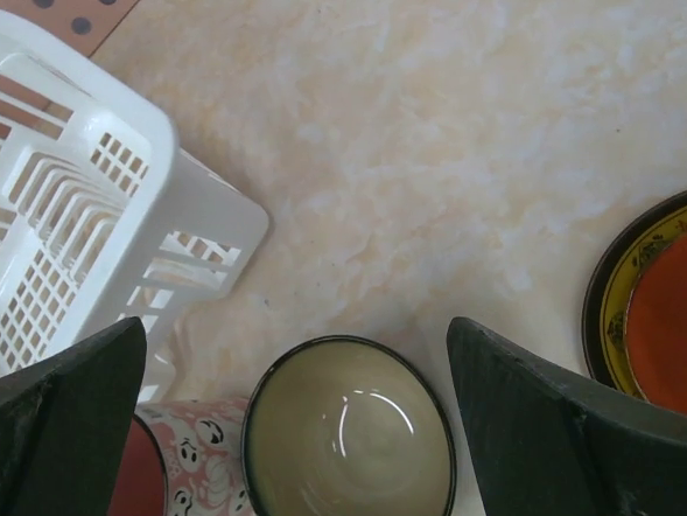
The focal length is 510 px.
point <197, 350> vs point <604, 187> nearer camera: point <604, 187>
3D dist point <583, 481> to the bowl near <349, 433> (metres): 0.258
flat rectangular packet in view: NO
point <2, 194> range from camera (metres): 0.466
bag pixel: No bag in view
